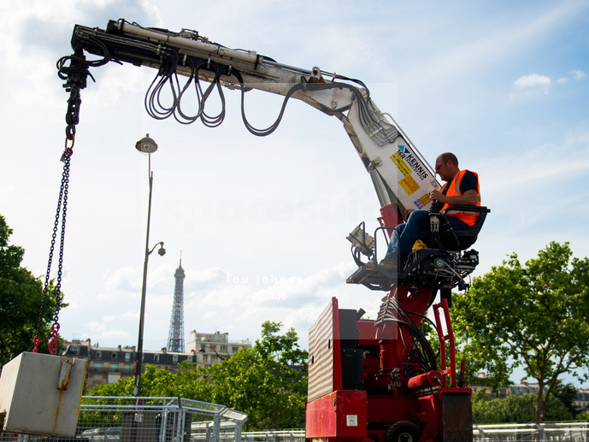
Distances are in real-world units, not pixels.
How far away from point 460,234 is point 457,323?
25739 mm

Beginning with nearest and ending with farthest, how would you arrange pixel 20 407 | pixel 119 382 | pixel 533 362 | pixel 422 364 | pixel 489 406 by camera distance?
pixel 20 407, pixel 422 364, pixel 533 362, pixel 489 406, pixel 119 382

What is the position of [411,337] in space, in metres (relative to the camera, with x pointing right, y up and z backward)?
(1.45, -1.44, -7.28)

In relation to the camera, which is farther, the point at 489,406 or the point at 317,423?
the point at 489,406

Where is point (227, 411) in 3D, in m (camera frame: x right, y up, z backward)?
(-1.70, -4.84, -14.73)

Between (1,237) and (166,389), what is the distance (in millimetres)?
26246

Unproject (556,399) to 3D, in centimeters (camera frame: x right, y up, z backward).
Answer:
(2225, -1515, -5048)

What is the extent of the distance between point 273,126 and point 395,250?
301cm

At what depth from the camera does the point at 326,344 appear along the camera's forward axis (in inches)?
258

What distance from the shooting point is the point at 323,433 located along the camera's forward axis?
6188mm

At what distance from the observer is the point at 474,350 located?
3038cm

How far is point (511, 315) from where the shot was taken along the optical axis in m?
29.8

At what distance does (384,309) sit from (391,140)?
2.97 meters

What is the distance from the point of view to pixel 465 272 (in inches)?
275

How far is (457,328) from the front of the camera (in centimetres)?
3139

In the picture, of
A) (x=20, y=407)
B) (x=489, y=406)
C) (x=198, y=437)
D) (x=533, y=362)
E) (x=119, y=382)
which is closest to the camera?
(x=20, y=407)

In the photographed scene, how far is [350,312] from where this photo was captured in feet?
24.5

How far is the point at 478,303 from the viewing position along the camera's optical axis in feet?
99.5

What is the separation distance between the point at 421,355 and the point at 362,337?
2.70ft

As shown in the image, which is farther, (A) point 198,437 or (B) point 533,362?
(B) point 533,362

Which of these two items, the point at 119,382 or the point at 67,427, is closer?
the point at 67,427

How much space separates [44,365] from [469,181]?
503 centimetres

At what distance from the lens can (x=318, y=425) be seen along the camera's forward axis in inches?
258
